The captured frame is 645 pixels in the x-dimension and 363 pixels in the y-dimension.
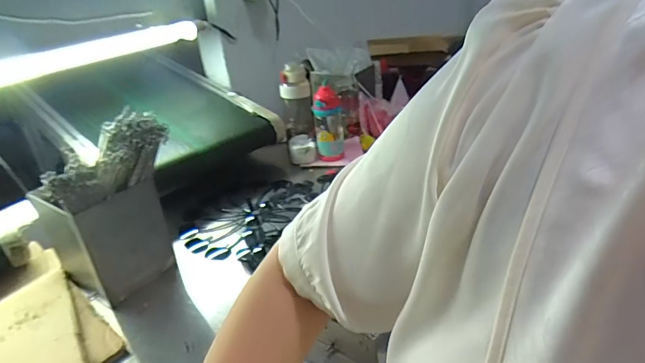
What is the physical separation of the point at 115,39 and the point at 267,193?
0.637m

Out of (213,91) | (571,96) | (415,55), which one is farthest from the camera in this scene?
(415,55)

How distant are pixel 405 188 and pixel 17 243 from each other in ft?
2.748

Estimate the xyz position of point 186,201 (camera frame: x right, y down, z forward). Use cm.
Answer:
(-32.4, 4.7, 101.5)

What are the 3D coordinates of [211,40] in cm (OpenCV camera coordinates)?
(-33.3, -42.4, 127.9)

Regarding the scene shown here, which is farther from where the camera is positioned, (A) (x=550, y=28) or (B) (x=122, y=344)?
(B) (x=122, y=344)

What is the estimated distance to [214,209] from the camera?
1034 mm

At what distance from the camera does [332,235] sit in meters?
0.304

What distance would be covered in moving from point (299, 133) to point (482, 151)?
1.049 m

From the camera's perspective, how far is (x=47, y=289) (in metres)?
0.776

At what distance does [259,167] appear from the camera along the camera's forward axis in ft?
3.881

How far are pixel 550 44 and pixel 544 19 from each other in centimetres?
2.3

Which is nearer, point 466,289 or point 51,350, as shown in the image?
point 466,289

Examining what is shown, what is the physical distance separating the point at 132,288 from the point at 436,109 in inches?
28.14

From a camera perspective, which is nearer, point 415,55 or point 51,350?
point 51,350

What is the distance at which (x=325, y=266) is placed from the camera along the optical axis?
1.035 ft

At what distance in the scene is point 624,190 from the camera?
178 millimetres

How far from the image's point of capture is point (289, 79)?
1183 mm

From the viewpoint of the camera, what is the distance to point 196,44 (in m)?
1.247

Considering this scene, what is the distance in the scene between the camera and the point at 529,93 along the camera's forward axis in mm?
203

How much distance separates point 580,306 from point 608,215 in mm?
40

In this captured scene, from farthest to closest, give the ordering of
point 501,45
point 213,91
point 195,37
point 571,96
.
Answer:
point 213,91
point 195,37
point 501,45
point 571,96

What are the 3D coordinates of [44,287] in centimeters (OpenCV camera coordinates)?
(-51.0, 19.5, 77.9)
